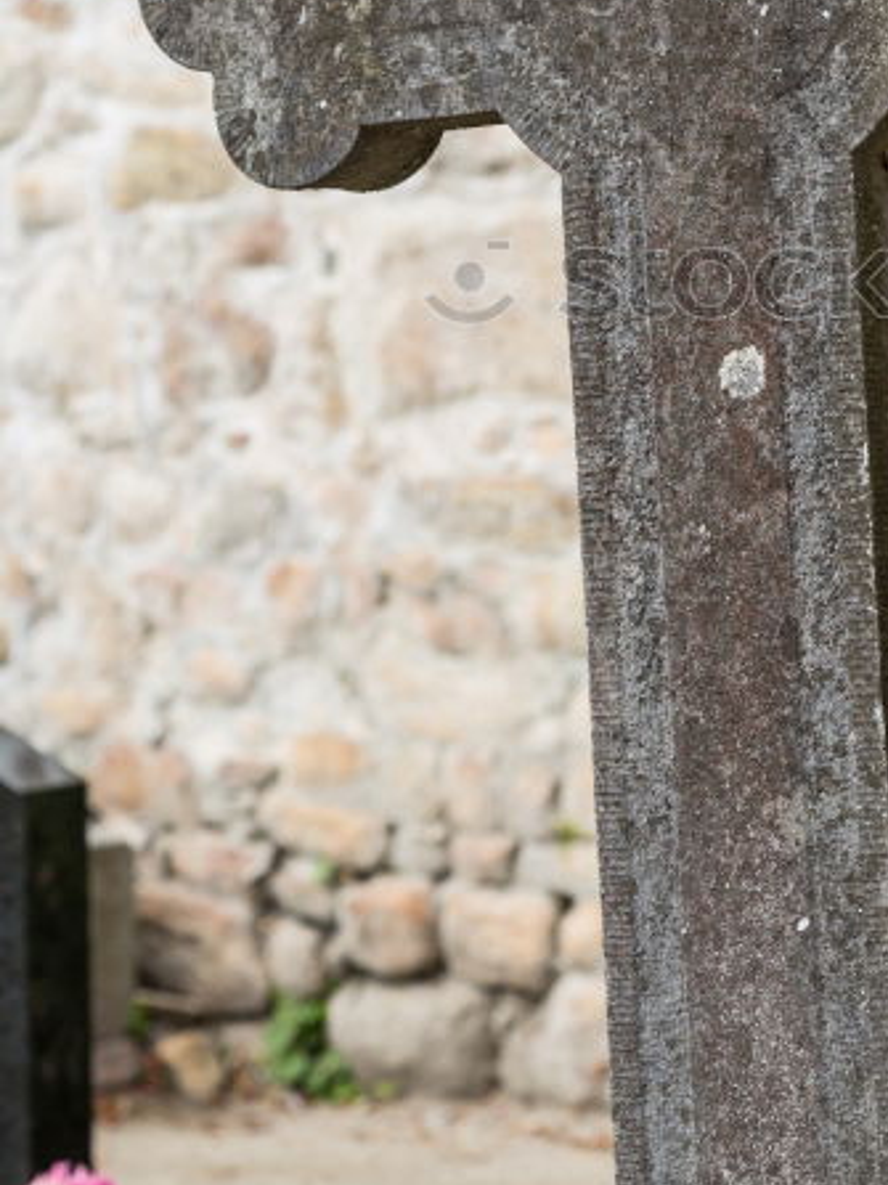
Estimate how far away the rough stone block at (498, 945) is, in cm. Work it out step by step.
Endpoints: (436, 915), (559, 915)
Real size ~ 21.2 cm
Size in the image = 559 - 436 = 123 px
Focal length ~ 3730 px
Distance from the camera = focal length * real size / size in the image = 3730 * 21.2 / 123 = 642.9 cm
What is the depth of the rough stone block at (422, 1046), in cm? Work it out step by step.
Endpoints: (328, 1038), (497, 1038)
Real size ~ 29.3 cm
Size in the image = 497 - 328 = 169 px
Distance from the camera = focal length * real size / size in the image = 3730 * 29.3 / 169 = 646.7 cm
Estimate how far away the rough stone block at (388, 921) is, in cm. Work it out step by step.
Endpoints: (389, 874), (390, 981)
Real size ~ 18.7 cm
Size in the image = sqrt((390 - 389)**2 + (981 - 874)**2) = 107 px
Distance from the camera = focal length * real size / size in the image = 3730 * 18.7 / 107 = 651.9 cm
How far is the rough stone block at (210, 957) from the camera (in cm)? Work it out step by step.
Endpoints: (200, 888), (200, 1019)
Real size ~ 23.6 cm
Size in the image = 1019 - 888 = 131 px
Distance from the camera = focal length * real size / size in the image = 3730 * 23.6 / 131 = 672.0 cm
